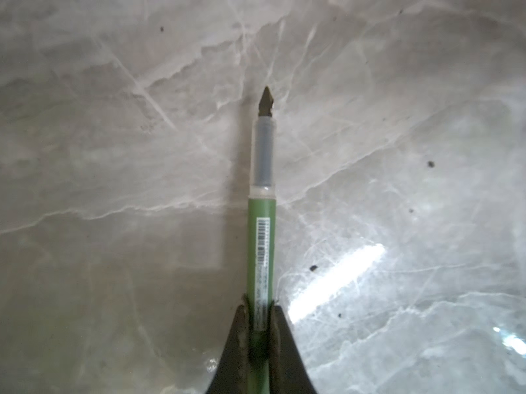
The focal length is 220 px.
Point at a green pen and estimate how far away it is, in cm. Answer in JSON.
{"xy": [262, 204], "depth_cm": 9.6}
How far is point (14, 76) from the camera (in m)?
0.097
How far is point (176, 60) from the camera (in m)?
0.105
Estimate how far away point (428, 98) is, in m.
0.120
